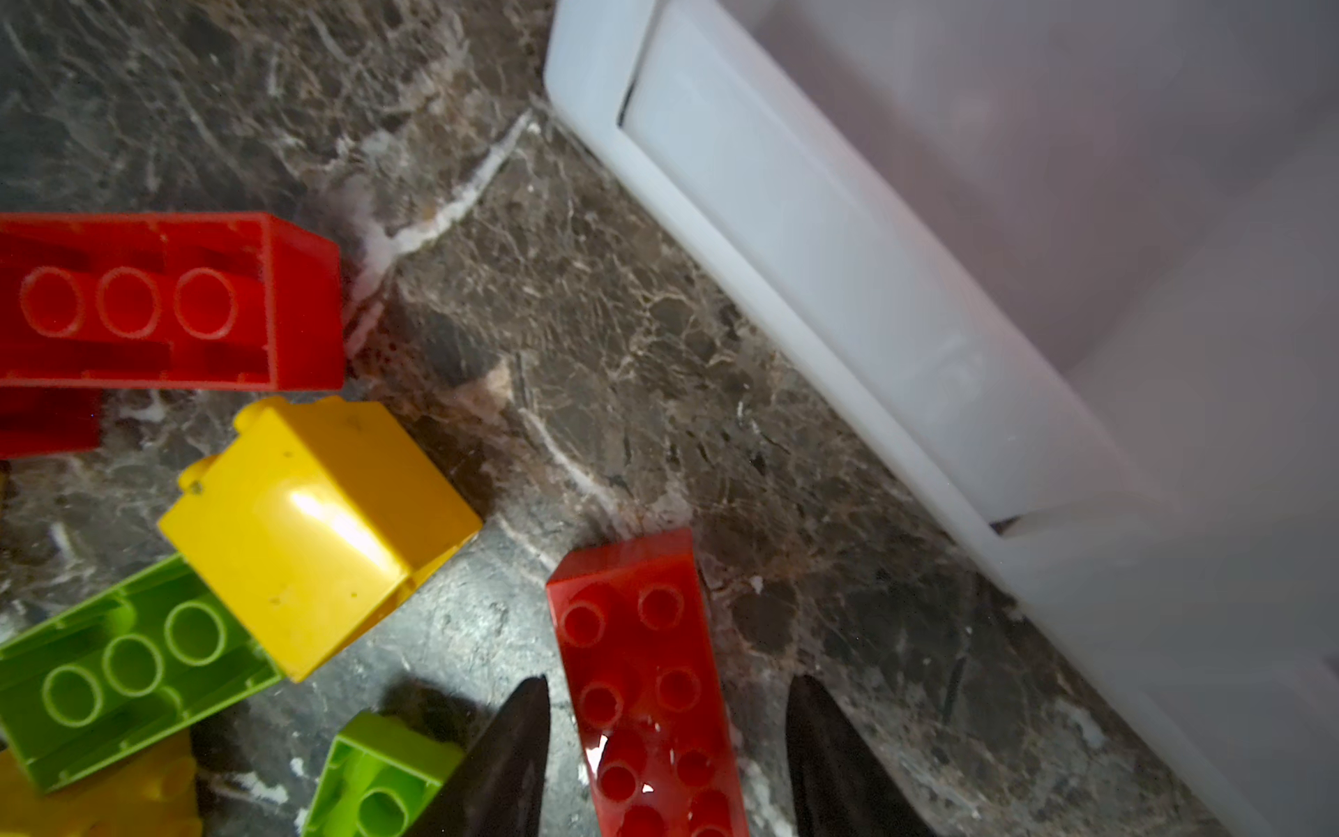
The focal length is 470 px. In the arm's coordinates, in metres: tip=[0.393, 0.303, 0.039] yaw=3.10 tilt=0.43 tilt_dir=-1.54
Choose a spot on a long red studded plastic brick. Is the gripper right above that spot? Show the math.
Long red studded plastic brick: at (645, 696)
Going straight down, the gripper lands at: (666, 695)
Gap right in the picture ≈ -0.004 m
Gap up in the picture ≈ -0.002 m
Picture right, in the arm's axes = (cos(yaw), sin(yaw)) = (cos(3.10), sin(3.10)) = (-0.999, 0.042)
Picture up, in the arm's axes = (-sin(yaw), cos(yaw)) = (-0.042, -0.999)
Move = gap right × picture right + gap up × picture up = -0.004 × (-0.999, 0.042) + (-0.002) × (-0.042, -0.999) = (0.004, 0.002) m
Target = tip + move = (0.393, 0.303) + (0.004, 0.002) = (0.397, 0.305) m
Distance to move = √(0.004² + 0.002²) = 0.004 m
Lined up (within 0.02 m)? 0.004 < 0.02, so yes
